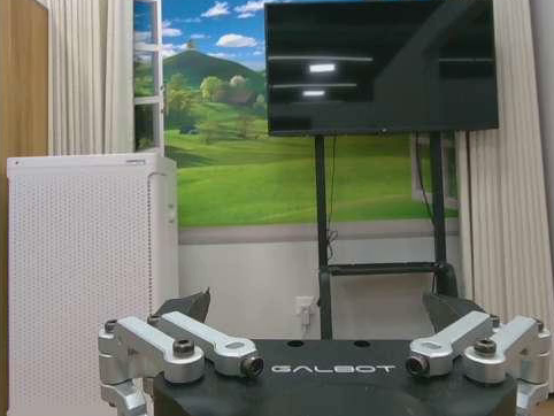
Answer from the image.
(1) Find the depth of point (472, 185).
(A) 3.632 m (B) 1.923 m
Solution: (B)
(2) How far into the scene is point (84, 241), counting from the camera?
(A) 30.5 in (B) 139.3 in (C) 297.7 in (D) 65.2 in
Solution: (D)
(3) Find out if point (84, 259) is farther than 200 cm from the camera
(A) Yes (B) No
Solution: (B)
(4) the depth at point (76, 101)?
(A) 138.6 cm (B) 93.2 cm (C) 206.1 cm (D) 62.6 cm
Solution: (C)
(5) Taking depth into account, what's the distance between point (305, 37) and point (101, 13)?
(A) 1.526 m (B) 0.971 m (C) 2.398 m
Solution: (B)
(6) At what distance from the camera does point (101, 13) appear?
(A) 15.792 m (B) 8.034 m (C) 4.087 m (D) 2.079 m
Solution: (D)
